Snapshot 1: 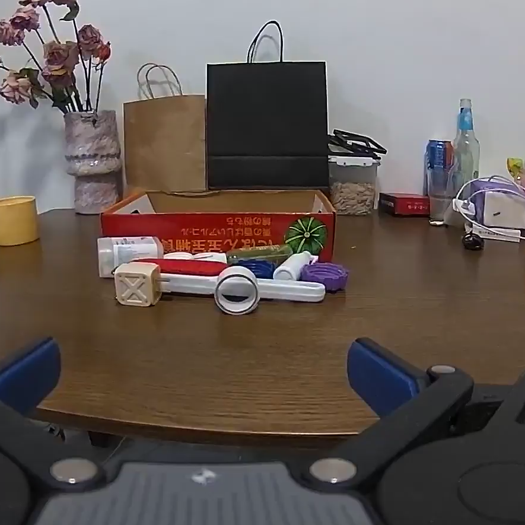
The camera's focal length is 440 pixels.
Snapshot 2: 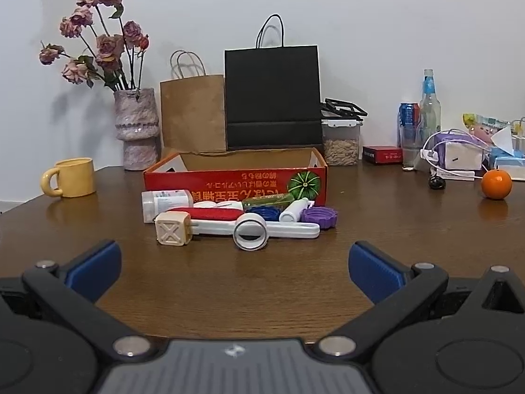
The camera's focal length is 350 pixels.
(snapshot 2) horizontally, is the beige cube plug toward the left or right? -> left
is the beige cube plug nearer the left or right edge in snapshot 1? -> left
